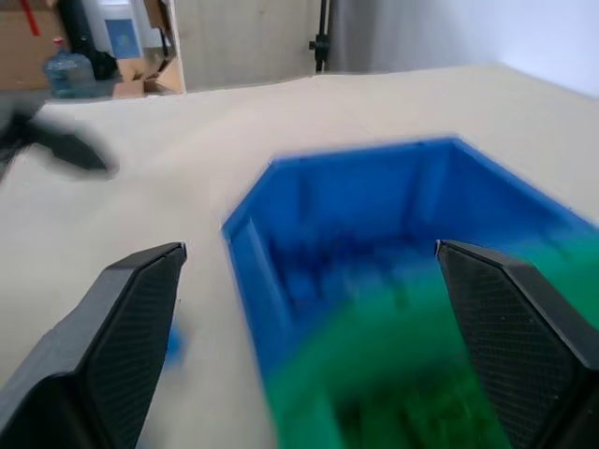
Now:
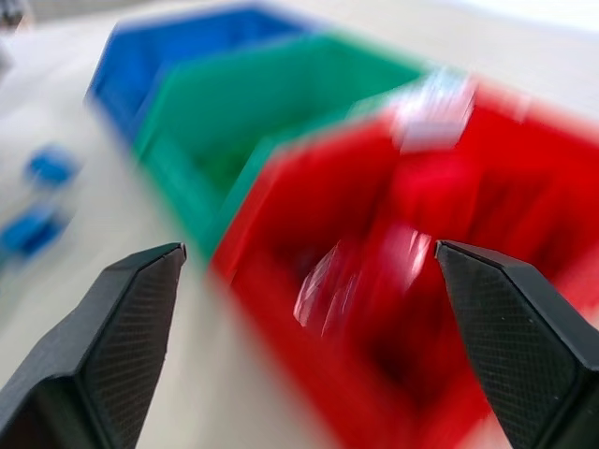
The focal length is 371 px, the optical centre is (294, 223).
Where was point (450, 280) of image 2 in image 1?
on the gripper
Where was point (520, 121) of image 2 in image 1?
out of view
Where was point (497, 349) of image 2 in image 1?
on the gripper
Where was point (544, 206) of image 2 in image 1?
out of view
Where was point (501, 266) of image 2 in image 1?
on the gripper
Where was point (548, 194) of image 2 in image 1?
out of view
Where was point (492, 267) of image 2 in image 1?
on the gripper
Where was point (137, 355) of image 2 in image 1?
on the gripper
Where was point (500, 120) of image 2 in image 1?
out of view
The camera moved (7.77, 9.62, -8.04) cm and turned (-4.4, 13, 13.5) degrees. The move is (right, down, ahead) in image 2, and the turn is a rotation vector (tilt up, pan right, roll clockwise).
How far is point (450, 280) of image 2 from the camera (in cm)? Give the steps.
Same point in image 1: it moves with the camera, so can't triangulate
Depth by eye ≈ 9.6 cm
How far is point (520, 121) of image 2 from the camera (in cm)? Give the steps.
Same point in image 1: out of view, so can't triangulate
Depth by eye ≈ 18.7 cm
